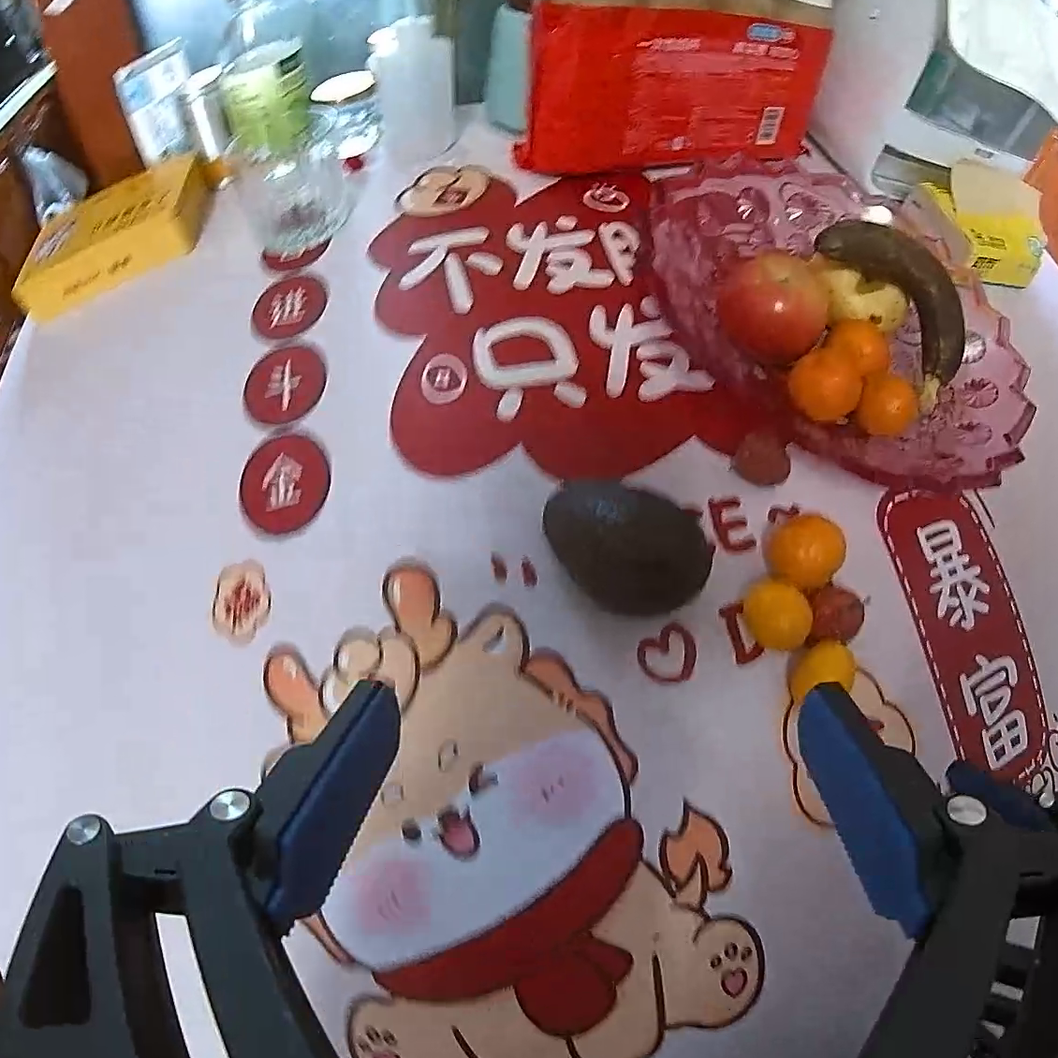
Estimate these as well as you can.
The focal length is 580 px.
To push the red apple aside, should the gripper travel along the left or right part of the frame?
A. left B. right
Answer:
B
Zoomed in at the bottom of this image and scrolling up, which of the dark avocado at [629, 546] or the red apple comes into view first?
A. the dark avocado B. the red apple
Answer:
A
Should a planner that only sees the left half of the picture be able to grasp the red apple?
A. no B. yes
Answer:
A
